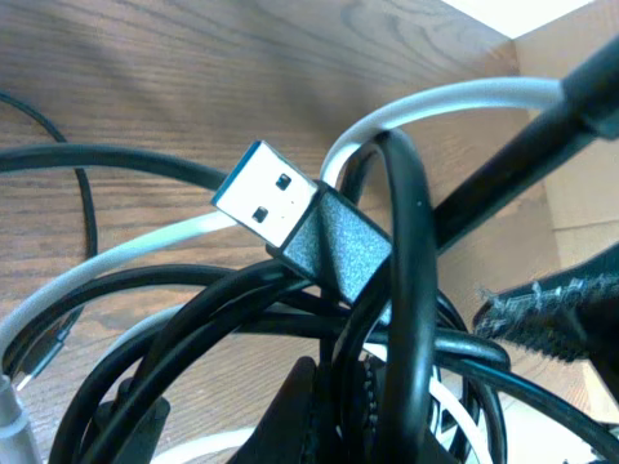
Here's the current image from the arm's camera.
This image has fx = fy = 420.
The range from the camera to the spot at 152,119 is 0.292 meters.
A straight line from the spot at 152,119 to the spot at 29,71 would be 0.070 meters long.
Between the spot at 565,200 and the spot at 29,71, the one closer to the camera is the spot at 29,71.
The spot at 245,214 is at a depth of 0.082 meters.
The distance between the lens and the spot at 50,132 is 0.249 meters.
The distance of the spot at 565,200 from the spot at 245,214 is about 0.897 meters.
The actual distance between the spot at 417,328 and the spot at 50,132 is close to 0.259 meters.
